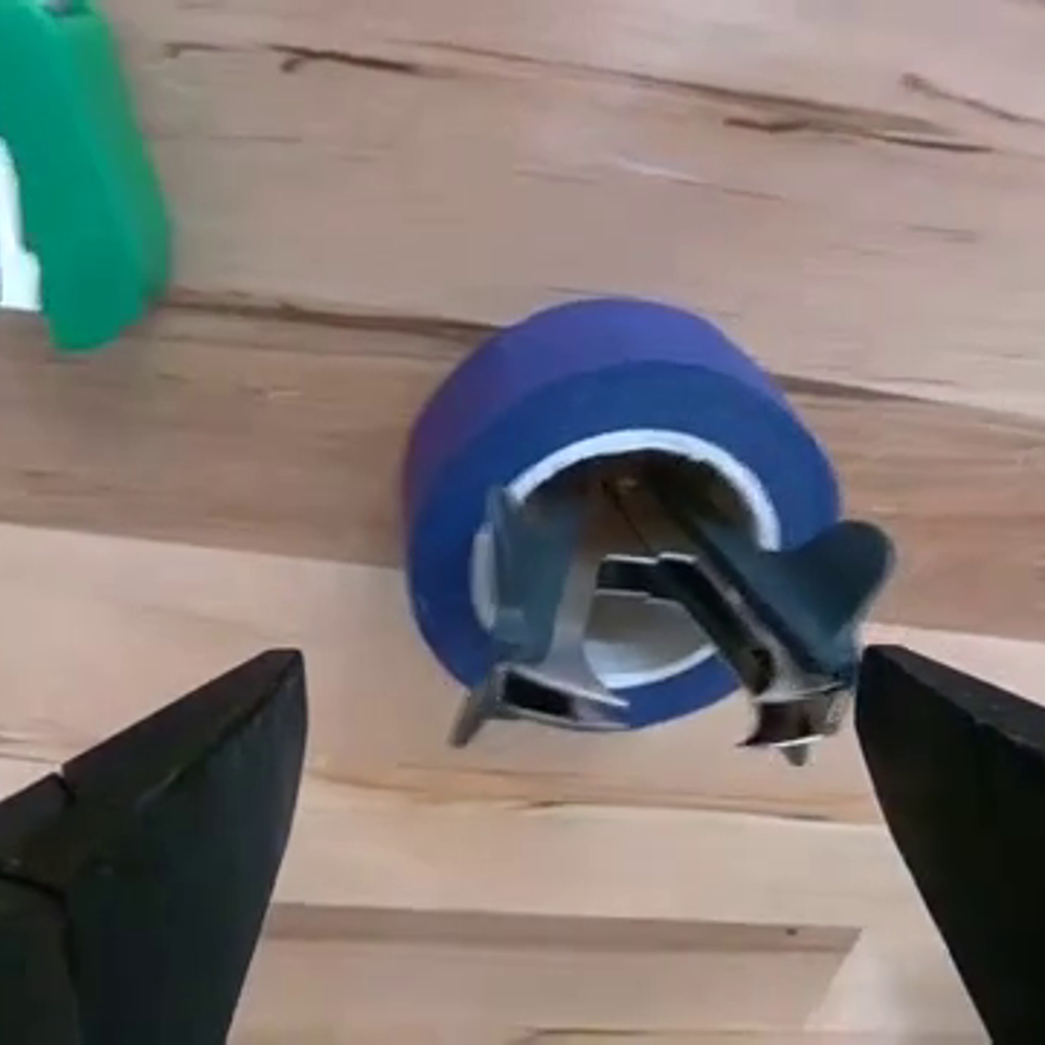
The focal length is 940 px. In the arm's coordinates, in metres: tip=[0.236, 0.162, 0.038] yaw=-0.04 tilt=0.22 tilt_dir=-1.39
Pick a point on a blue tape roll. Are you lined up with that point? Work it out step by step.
Blue tape roll: pixel (616, 367)
Going straight down, the gripper lands at: (589, 604)
Gap right in the image: about 0.004 m
Gap up in the image: about 0.027 m
Image right, in the arm's axes = (cos(yaw), sin(yaw)) = (cos(-0.04), sin(-0.04)) = (0.999, -0.040)
Image up, in the arm's axes = (-sin(yaw), cos(yaw)) = (0.040, 0.999)
Move = gap right * image right + gap up * image up = 0.004 * (0.999, -0.040) + 0.027 * (0.040, 0.999) = (0.005, 0.027) m
Goal = tip + move = (0.236, 0.162) + (0.005, 0.027) = (0.241, 0.189) m
Length of the move = sqrt(0.005^2 + 0.027^2) = 0.027 m
Lined up (within 0.02 m)? 0.027 >= 0.02, so no
